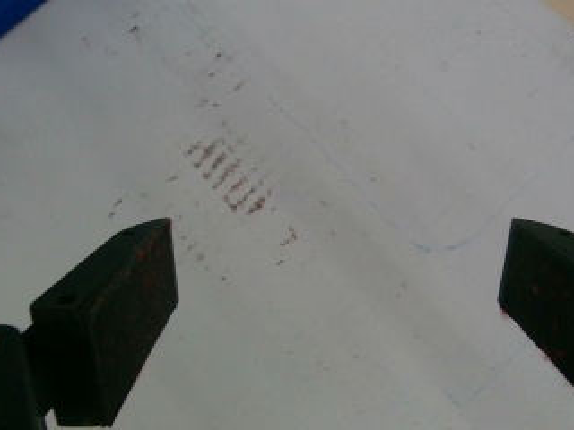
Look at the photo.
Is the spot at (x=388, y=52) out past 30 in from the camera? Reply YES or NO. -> NO
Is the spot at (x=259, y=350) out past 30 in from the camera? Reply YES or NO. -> NO
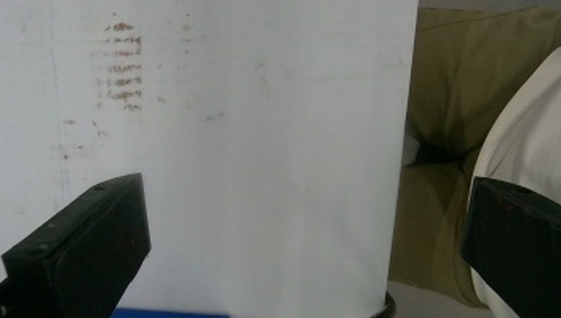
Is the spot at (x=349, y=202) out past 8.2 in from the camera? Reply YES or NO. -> YES
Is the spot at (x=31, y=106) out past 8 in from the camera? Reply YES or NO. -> YES
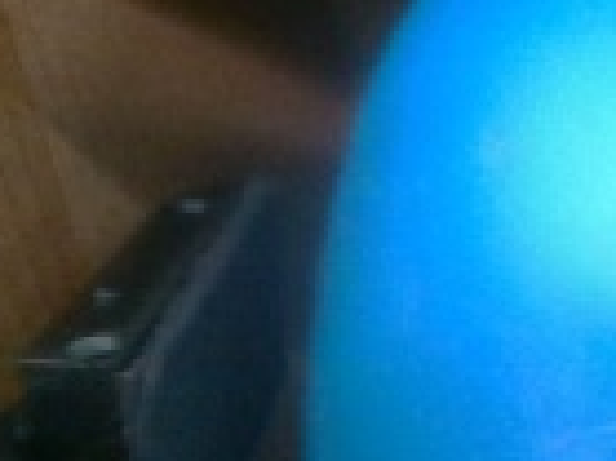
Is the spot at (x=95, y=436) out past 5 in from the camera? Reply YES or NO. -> NO
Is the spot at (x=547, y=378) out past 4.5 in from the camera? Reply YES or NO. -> NO
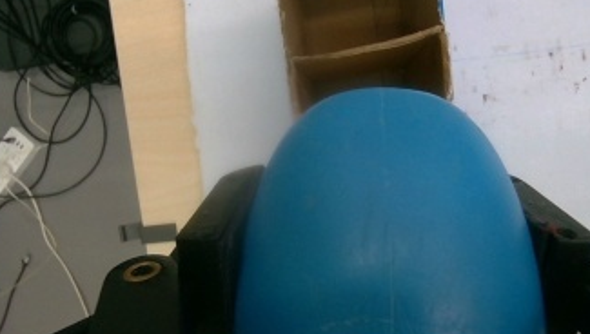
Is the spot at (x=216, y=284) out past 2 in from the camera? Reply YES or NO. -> YES
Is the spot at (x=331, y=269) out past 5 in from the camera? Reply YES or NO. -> NO
